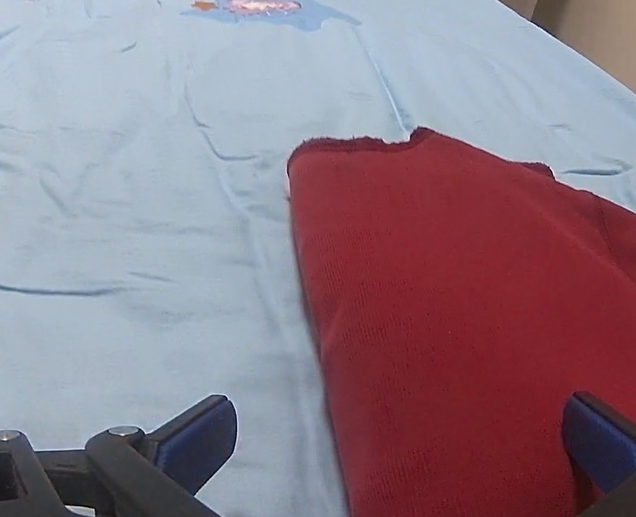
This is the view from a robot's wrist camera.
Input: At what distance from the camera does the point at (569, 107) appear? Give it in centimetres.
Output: 61 centimetres
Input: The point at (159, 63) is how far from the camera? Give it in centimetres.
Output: 52 centimetres
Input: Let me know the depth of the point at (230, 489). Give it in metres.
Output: 0.18 metres
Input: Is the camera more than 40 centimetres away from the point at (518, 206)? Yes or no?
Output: No
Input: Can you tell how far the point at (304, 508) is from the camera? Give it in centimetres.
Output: 18 centimetres
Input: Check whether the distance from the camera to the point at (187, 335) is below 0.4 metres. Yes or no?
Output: Yes
